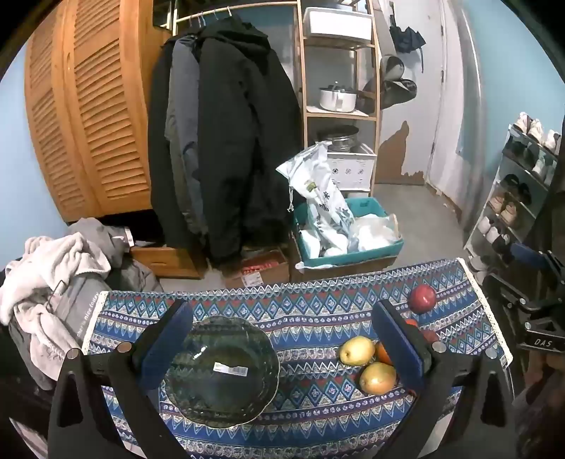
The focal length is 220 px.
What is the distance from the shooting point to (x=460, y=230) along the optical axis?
1230mm

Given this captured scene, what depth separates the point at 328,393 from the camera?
0.324 m

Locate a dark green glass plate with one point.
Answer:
(222, 371)

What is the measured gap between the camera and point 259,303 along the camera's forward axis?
499 millimetres

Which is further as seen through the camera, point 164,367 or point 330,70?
point 330,70

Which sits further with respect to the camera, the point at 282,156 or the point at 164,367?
the point at 282,156

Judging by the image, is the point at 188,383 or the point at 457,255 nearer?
the point at 188,383

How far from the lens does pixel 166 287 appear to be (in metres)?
0.973

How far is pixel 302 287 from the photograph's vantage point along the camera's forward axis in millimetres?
509

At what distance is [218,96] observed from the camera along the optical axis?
1.494 ft

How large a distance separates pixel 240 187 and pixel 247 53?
433mm

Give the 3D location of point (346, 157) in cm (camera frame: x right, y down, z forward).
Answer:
(24.9, -30.4, 75.4)

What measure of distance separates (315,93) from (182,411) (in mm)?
1204

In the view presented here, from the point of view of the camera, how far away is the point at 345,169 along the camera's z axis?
31.01 inches

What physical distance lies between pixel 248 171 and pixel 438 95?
177.9 cm

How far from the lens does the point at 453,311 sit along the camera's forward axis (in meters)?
0.429

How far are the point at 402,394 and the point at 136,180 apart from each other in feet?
3.272

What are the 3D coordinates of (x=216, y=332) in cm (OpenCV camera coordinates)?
(-14.4, 20.9, 43.4)
